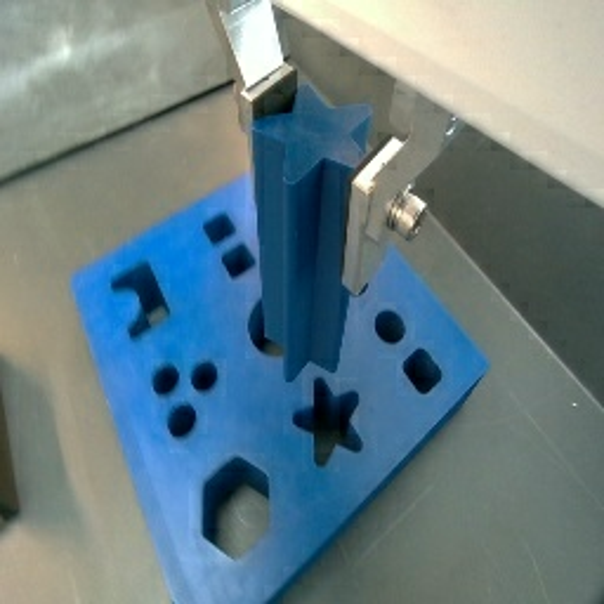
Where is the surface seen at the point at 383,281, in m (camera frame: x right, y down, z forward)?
(0.070, -0.012, 0.292)

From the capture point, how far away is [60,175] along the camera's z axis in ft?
1.376

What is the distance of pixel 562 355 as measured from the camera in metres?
0.318

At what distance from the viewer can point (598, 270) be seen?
0.289 meters

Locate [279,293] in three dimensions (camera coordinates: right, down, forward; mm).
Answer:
(-7, -3, 162)

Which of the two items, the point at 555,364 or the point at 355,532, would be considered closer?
the point at 355,532

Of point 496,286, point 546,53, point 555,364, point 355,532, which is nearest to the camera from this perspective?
point 546,53

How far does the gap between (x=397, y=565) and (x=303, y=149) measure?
0.224 metres

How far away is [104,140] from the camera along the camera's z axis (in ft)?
1.471

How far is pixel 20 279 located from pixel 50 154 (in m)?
0.135

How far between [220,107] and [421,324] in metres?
0.345

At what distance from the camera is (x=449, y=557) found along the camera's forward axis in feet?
0.824

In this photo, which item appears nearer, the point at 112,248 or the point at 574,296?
the point at 574,296

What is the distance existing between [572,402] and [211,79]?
1.585ft

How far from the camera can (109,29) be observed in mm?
441

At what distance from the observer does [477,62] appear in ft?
0.242

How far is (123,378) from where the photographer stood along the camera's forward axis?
252mm

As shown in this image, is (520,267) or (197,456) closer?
(197,456)

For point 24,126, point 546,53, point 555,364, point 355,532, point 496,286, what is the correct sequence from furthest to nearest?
1. point 24,126
2. point 496,286
3. point 555,364
4. point 355,532
5. point 546,53

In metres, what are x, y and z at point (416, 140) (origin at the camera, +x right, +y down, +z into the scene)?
(0.034, -0.034, 0.102)

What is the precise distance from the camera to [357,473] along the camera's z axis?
8.92 inches

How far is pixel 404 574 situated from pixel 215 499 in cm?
13.3

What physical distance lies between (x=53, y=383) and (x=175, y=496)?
0.532ft
